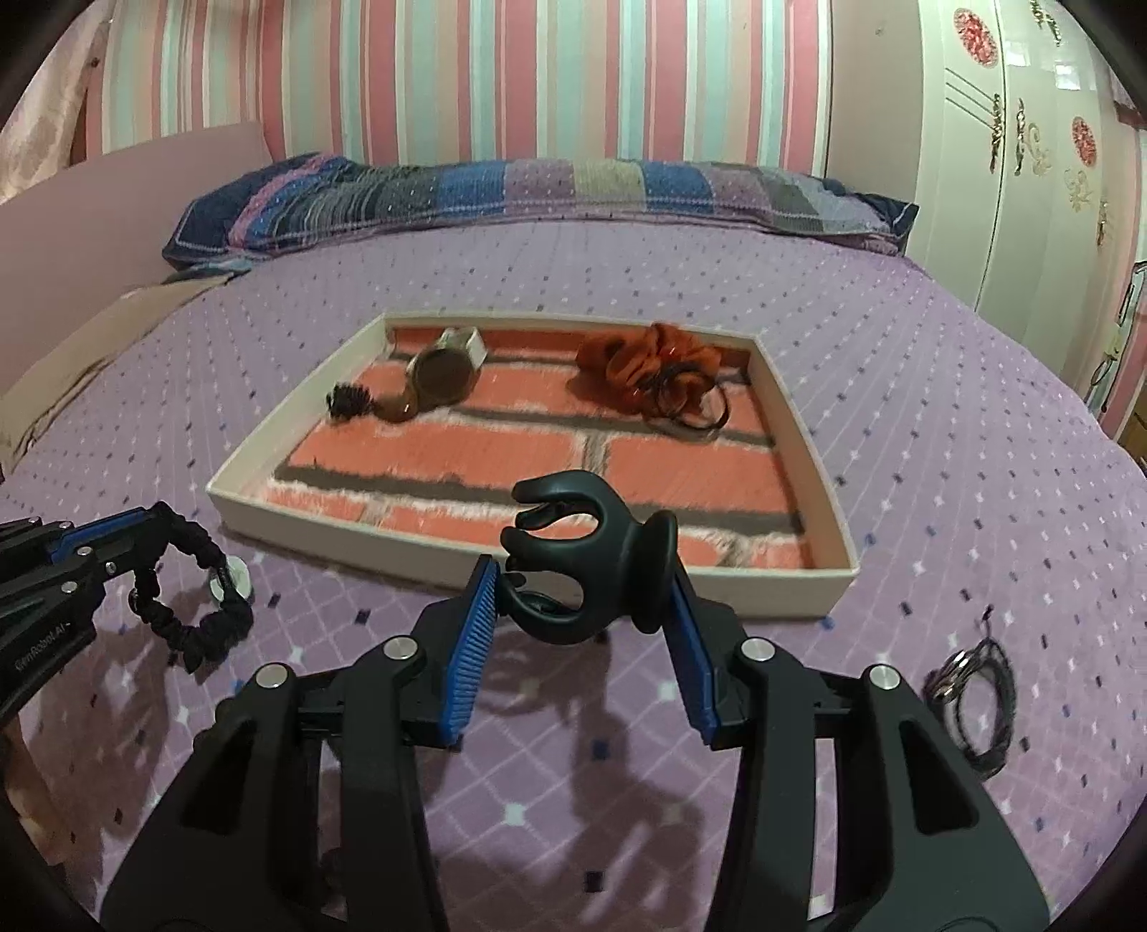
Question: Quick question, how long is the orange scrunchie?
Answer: 9.4 cm

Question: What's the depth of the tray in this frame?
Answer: 23.4 cm

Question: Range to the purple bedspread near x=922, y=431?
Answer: 28.9 cm

